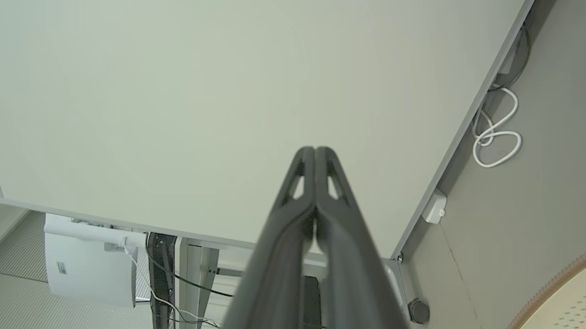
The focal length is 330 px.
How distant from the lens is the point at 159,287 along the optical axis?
1137mm

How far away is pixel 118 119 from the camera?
0.787m

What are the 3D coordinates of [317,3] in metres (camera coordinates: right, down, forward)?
(0.047, -0.318, 0.619)

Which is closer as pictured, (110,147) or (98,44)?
(98,44)

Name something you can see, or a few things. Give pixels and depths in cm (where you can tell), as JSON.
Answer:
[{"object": "coiled white cable", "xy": [494, 139]}, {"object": "small white box", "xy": [434, 207], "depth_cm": 92.4}, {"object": "pale partition panel", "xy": [194, 56], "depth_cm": 69.3}]

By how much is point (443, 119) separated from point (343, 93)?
25.4 centimetres

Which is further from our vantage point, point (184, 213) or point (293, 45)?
point (184, 213)

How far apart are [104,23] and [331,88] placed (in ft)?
1.588

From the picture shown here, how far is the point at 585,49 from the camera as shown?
20.64 inches

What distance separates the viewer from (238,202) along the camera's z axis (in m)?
0.930

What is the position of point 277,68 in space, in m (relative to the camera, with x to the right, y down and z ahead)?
(-0.034, -0.210, 0.701)

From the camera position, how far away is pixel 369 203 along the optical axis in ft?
2.993

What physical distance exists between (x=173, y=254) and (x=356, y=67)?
0.816 meters

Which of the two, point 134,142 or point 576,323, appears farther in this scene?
point 134,142

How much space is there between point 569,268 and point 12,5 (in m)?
1.019

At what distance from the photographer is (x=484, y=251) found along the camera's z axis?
724 millimetres

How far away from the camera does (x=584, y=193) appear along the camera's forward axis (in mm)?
499

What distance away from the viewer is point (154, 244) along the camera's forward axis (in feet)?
3.438
